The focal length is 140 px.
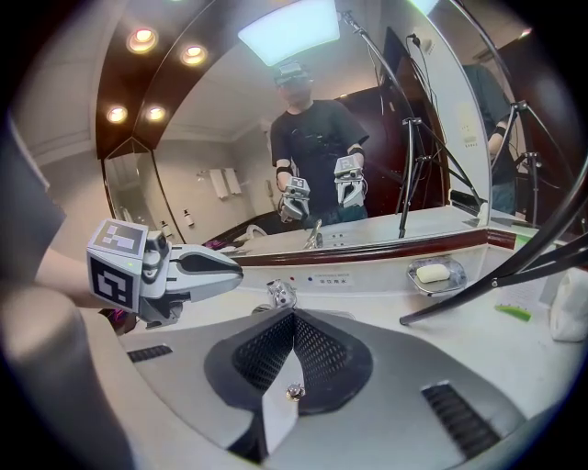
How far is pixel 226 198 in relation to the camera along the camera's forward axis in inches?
64.15

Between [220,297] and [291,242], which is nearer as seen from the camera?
[220,297]

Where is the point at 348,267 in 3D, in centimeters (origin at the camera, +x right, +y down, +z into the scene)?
(11.7, 6.6, 28.9)

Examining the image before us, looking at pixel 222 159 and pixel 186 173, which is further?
pixel 222 159

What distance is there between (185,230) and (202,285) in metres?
1.429

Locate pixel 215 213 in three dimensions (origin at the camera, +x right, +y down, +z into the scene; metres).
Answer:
(-0.933, -0.281, 1.490)

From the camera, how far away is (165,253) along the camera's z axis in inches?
5.81

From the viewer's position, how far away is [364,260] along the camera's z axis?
26.6cm

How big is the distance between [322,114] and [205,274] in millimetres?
905

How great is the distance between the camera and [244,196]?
6.213 feet

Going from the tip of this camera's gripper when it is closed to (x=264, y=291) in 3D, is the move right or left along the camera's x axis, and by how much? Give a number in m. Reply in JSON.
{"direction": "left", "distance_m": 0.095}

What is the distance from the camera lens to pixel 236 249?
3.463ft

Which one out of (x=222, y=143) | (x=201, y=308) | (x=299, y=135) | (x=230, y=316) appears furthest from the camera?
(x=222, y=143)

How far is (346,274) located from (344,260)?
0.137 feet

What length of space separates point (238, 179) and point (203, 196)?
0.592 metres

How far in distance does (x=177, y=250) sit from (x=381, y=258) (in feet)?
1.177

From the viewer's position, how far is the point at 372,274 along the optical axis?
27.3 centimetres

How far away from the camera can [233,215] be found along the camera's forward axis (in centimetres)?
173.0

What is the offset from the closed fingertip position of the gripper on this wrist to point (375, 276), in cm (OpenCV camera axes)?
(18.1, 3.3, 16.6)

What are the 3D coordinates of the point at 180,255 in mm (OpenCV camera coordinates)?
(-168, 27, 169)

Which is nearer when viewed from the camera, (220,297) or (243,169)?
(220,297)

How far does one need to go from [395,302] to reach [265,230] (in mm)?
1887

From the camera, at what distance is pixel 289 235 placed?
3.213ft

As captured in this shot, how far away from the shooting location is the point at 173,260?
0.508 feet

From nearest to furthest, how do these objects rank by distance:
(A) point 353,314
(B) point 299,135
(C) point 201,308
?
(A) point 353,314
(C) point 201,308
(B) point 299,135

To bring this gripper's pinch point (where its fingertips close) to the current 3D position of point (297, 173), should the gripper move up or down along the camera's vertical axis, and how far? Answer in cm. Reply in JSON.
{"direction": "up", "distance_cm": 44.8}

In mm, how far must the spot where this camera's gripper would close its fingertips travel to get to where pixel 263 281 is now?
344
